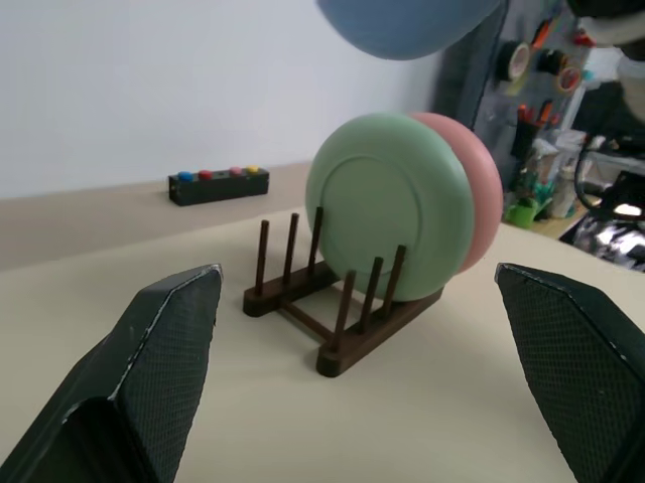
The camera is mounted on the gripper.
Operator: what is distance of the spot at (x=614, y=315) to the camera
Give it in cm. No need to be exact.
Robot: 7 cm
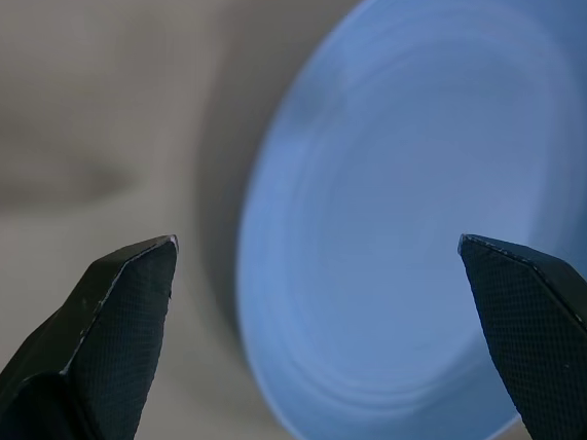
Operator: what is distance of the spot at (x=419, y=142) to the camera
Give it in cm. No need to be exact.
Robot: 16 cm
